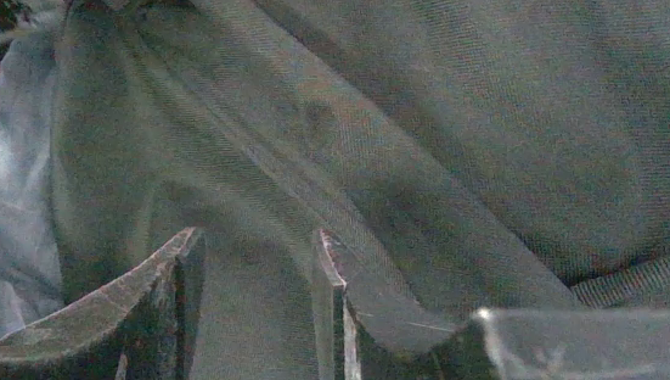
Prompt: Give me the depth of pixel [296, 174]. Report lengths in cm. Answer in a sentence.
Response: The distance between the lens and pixel [296, 174] is 22.0 cm.

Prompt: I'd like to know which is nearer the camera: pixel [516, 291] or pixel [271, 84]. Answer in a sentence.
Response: Between pixel [271, 84] and pixel [516, 291], the nearer to the camera turns out to be pixel [516, 291].

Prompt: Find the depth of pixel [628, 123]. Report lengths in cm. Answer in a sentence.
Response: Pixel [628, 123] sits 17.1 cm from the camera.

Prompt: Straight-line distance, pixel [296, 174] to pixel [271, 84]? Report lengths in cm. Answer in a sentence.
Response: Going straight from pixel [296, 174] to pixel [271, 84] covers 3.8 cm.

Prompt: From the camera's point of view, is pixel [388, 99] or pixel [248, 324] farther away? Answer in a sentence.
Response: Looking at pixel [248, 324] and pixel [388, 99], the one further back is pixel [248, 324].

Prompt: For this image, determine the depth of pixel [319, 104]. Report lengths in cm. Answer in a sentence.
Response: From the viewpoint of this photo, pixel [319, 104] is 18.9 cm away.

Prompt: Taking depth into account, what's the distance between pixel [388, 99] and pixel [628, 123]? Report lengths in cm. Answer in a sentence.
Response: The vector from pixel [388, 99] to pixel [628, 123] has a length of 7.4 cm.

